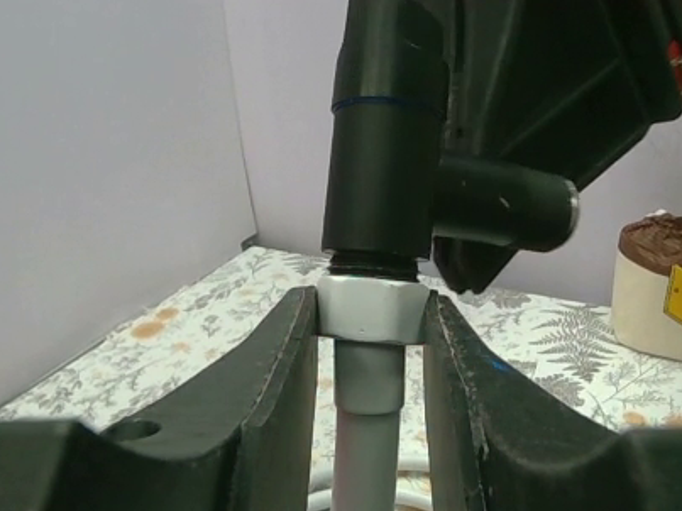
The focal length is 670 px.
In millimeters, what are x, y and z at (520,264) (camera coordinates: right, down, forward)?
(237, 12, 867)

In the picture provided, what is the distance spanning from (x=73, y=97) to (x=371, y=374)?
0.732m

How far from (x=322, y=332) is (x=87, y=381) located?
70.3 centimetres

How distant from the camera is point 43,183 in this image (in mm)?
752

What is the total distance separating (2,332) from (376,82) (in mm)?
718

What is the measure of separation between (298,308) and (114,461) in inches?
3.70

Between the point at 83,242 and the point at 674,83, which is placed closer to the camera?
the point at 674,83

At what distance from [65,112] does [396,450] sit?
72.7 cm

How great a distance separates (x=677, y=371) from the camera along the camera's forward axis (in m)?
0.655

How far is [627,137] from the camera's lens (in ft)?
0.627

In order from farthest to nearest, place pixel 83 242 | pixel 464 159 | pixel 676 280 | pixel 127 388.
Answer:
pixel 83 242
pixel 127 388
pixel 676 280
pixel 464 159

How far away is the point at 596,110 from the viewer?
7.47 inches

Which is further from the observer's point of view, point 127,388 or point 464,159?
point 127,388

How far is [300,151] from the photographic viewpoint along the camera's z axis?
38.53 inches

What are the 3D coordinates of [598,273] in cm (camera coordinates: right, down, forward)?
(32.3, 2.2, 81.7)

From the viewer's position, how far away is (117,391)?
2.385ft

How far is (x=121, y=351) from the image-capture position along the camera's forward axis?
801mm

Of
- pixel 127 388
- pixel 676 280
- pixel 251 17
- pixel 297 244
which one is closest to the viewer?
pixel 676 280

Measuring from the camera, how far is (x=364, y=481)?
14.0 cm

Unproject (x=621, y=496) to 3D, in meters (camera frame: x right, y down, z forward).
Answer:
(0.014, 0.012, 0.033)

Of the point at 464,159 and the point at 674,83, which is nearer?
the point at 464,159

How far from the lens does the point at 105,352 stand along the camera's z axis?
80.0 cm

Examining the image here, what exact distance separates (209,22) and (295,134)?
0.641 feet
